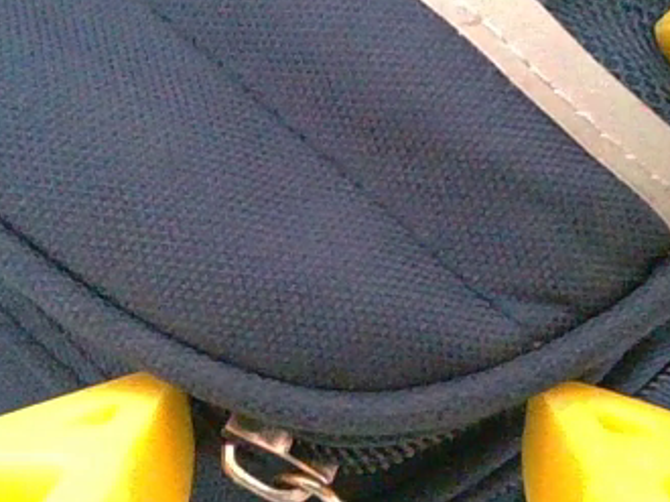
Is the spot at (74,165) or the spot at (51,350) the nearer one?
Answer: spot at (74,165)
So how far away from us is the spot at (159,484) in this picture, in centimeters? Number only.
Answer: 8.6
What depth would a depth sensor at the camera report for the spot at (585,466), in centimeters? Number only.
Answer: 7.6
Depth reading at the spot at (94,421), in centimeters? Number only.
Answer: 8.2
What's the camera's distance to the spot at (72,74), in centimeters? Number only.
Answer: 8.4
How much distance separates the camera from the spot at (177,338), in centimeters? Number only.
Answer: 8.7
